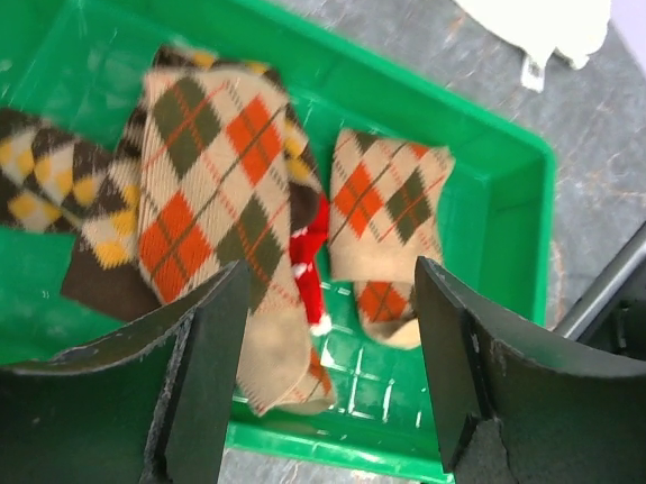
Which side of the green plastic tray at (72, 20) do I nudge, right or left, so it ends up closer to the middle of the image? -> left
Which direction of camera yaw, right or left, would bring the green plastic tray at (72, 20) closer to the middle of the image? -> left
